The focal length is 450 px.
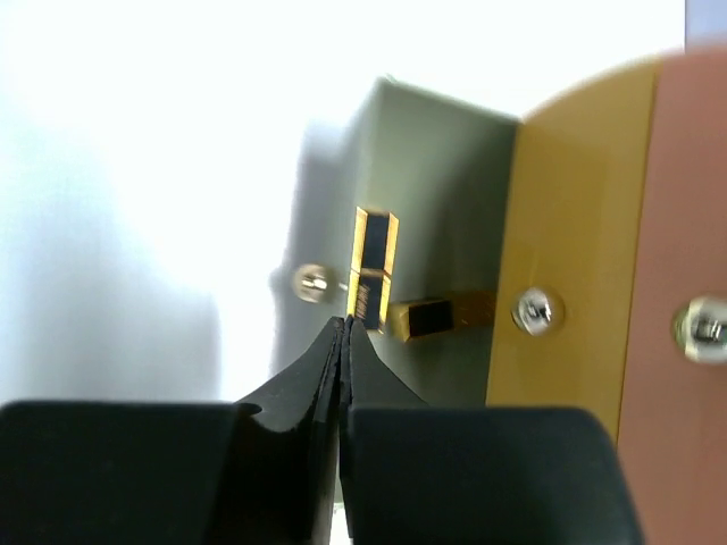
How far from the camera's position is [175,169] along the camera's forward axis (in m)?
0.27

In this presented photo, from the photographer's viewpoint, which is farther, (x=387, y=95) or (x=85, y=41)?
(x=85, y=41)

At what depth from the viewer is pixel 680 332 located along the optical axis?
142mm

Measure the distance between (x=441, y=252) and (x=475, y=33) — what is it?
191mm

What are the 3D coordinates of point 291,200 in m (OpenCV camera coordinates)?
(-0.049, -0.053, 0.300)

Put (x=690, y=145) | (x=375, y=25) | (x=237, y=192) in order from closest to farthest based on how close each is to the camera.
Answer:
(x=690, y=145) → (x=237, y=192) → (x=375, y=25)

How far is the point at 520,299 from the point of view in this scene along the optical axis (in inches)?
8.13

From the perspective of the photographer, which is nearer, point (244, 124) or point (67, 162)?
point (67, 162)

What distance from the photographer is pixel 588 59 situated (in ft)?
1.28

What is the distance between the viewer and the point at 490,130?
0.25 metres

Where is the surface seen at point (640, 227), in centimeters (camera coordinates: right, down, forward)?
(10.8, -2.0, 17.2)

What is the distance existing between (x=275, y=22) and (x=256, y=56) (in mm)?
28

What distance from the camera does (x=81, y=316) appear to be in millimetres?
257

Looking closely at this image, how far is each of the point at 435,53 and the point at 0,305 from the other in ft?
1.08

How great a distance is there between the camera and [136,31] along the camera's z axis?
26.6 cm

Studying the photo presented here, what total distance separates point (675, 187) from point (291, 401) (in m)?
0.16

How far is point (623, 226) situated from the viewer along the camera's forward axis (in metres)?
0.18

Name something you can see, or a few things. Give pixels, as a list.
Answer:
- lipstick tube (373, 262)
